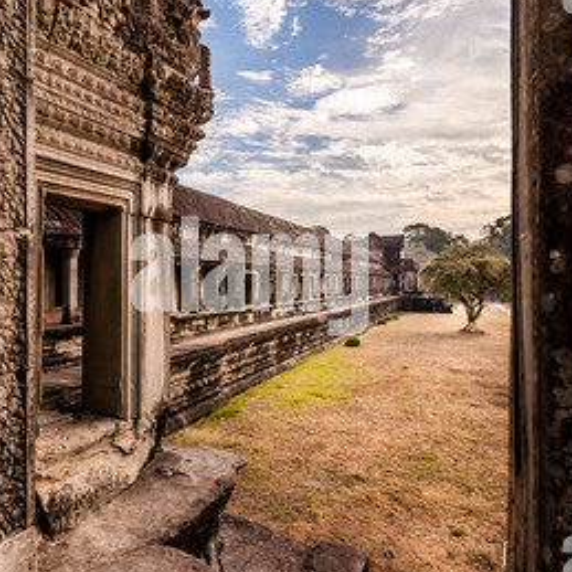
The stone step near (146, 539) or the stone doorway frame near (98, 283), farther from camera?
stone doorway frame

